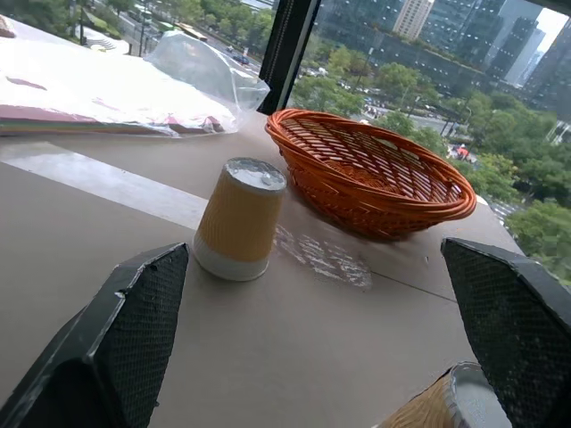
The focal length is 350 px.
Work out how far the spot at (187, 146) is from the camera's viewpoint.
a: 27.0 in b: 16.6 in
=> b
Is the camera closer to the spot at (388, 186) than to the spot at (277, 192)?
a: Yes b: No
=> b
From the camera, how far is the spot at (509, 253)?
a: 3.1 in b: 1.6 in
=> a
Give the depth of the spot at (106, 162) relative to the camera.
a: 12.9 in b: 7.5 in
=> a
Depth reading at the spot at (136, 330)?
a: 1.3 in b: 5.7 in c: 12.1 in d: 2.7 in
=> d
